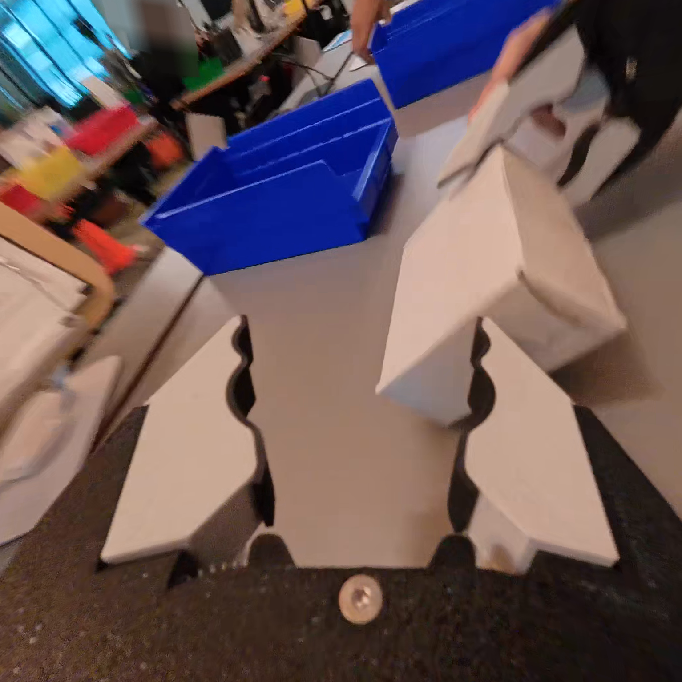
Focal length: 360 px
Prompt: In this photo, does the blue bin at (279,199) lie less than 23 centimeters from the point the shot was taken from? (Y/N)
Response: N

Prompt: Tell me how far into the scene the table at (329,388) sits, measured from the camera. [cm] Answer in a sentence.
Response: In camera coordinates, the table at (329,388) has a depth of 29.8 centimeters.

Prompt: The surface at (296,34) is how far from the camera (cm)? Answer in a sentence.
Response: From where the picture was taken, the surface at (296,34) is about 376.4 centimeters away.

Prompt: The shut white mailer box at (496,291) vs the surface at (441,474): is the first one nearer the camera? (Y/N)
Response: Y

Prompt: please estimate depth for the surface at (679,488)
[cm] Answer in a sentence.
Response: The camera's distance to the surface at (679,488) comes out to 15.7 centimeters.

Prompt: Which one's further back, the surface at (659,310) or the surface at (252,237)? Answer in a sentence.
Response: Comparing the surface at (659,310) with the surface at (252,237), the object at greater depth is the surface at (252,237).

Prompt: Estimate depth: the surface at (178,415). [cm] Answer in a sentence.
Response: Measured from the camera, the surface at (178,415) is 8.8 centimeters away.

Prompt: Does the surface at (192,386) sit beyond the 16 centimeters mark from the camera? (Y/N)
Response: N

